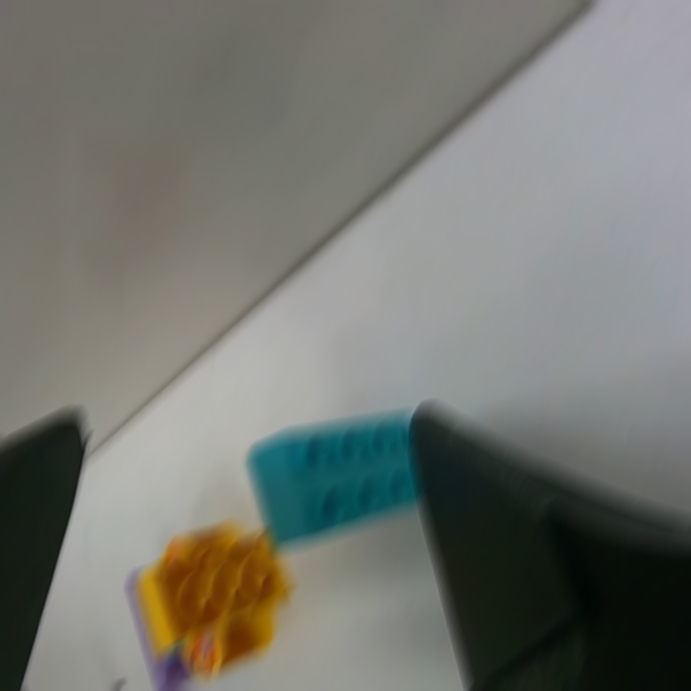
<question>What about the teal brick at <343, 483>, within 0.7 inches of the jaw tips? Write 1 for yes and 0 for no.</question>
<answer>0</answer>
